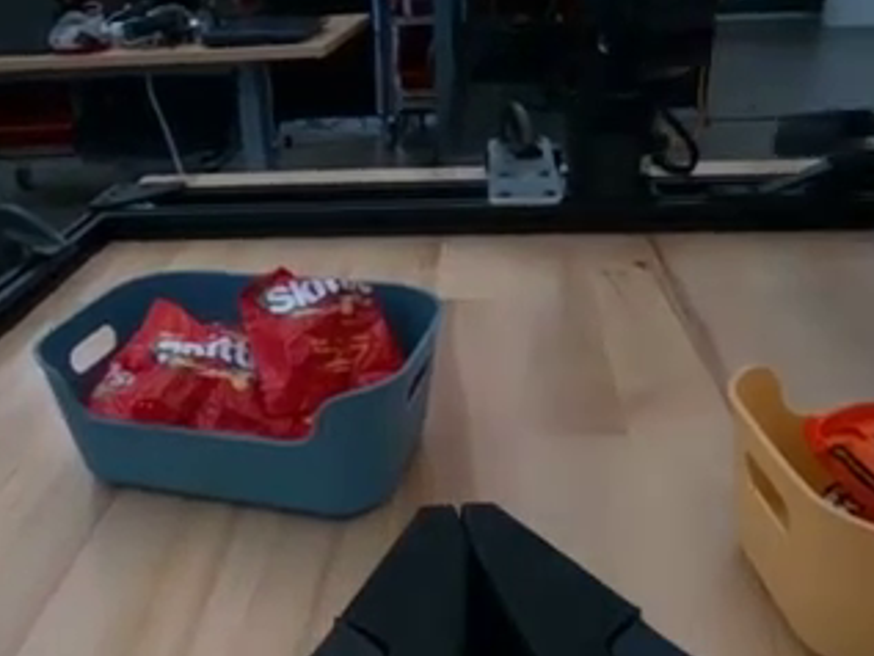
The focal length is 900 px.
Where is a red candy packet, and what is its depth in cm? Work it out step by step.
Position in the image: (312, 318)
Edge pixels: (255, 360), (376, 305)
Size in pixels = √((376 − 255)² + (360 − 305)²) = 133 px
Real size ≈ 5.5 cm
Depth = focal length × real size / size in pixels = 900 × 5.5 / 133 = 37.2 cm
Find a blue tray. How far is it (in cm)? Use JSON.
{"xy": [332, 472], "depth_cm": 32.8}
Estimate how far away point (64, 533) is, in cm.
34.5
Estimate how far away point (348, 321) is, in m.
0.352
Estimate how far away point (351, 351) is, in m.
0.346
